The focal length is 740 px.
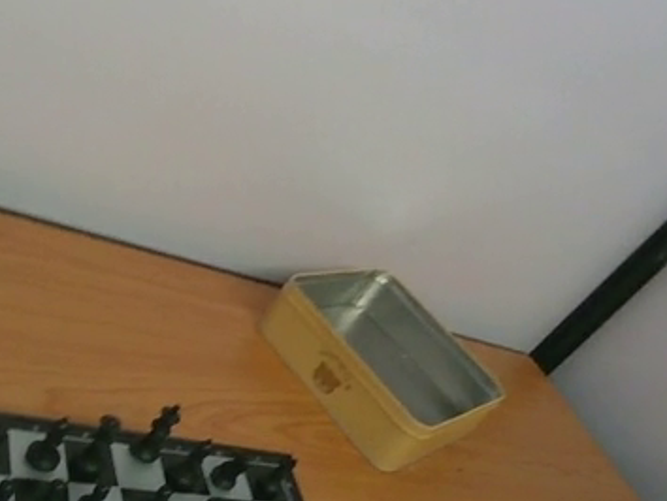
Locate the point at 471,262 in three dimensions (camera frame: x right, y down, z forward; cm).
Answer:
(15.7, 1.6, 88.4)

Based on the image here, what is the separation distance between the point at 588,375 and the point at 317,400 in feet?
1.745

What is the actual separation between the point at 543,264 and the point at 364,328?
10.86 inches

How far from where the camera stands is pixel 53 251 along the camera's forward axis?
57.3cm

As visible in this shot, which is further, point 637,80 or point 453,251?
point 453,251

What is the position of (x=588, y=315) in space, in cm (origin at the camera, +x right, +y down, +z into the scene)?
(33.5, 8.9, 102.4)

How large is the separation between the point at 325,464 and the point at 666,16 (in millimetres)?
532

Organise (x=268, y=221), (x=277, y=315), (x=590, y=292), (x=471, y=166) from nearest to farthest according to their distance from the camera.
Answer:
(x=277, y=315), (x=268, y=221), (x=471, y=166), (x=590, y=292)

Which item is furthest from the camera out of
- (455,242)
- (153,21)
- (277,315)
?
(455,242)

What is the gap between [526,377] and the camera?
935 millimetres

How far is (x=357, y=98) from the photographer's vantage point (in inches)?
26.80

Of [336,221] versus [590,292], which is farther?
[590,292]

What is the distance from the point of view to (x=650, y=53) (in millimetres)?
782

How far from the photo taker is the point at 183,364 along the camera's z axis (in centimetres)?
55.6

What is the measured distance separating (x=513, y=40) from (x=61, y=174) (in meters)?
0.418

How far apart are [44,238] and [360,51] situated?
0.308 m

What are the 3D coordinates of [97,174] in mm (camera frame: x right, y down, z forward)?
(-204, -66, 623)

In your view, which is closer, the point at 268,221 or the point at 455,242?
the point at 268,221

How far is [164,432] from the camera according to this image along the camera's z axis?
423mm

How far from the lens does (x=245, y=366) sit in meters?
0.605

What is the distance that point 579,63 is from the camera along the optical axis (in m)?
0.755

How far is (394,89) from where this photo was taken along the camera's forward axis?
68.9cm

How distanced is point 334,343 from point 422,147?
23.5 cm
